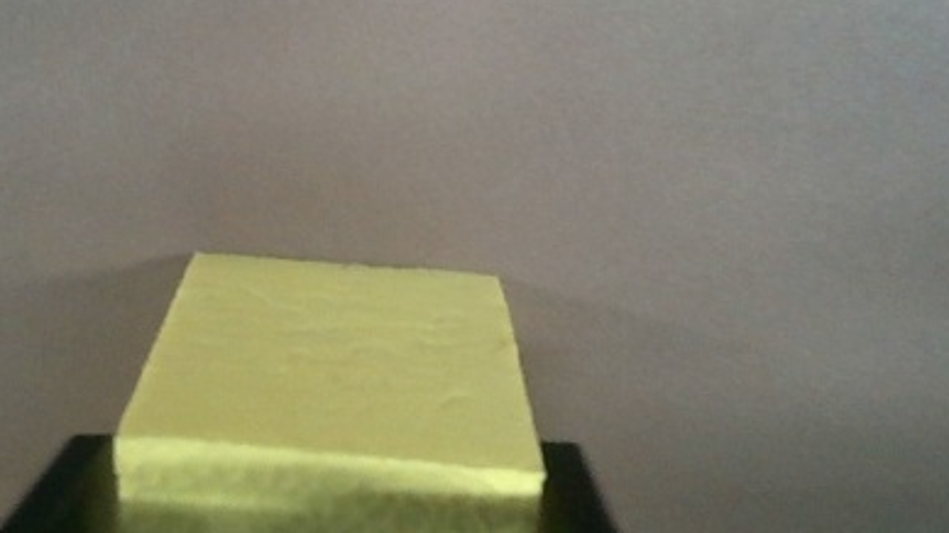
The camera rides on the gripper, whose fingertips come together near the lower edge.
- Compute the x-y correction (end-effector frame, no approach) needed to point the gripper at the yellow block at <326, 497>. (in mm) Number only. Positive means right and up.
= 3, 21
